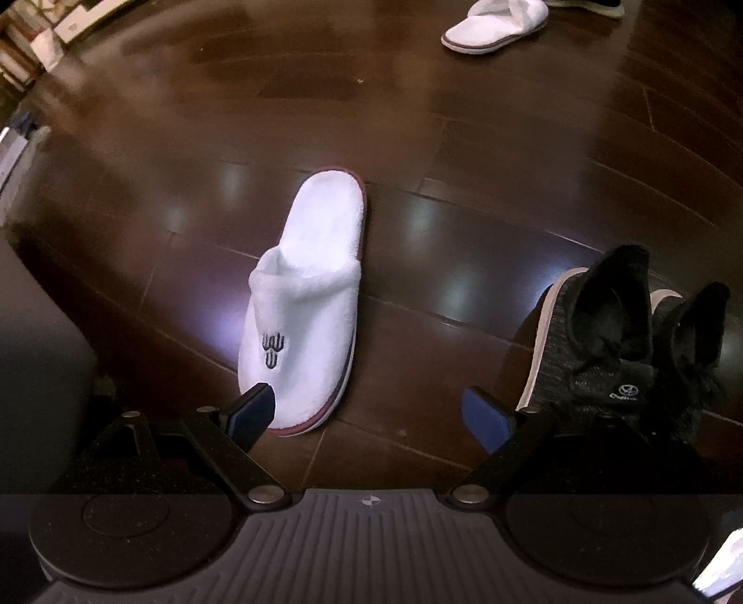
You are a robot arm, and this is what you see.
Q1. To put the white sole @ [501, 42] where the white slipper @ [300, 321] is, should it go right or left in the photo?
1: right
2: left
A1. 2

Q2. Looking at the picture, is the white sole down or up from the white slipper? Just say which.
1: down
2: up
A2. 2

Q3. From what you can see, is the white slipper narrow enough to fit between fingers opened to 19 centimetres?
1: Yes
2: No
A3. 1

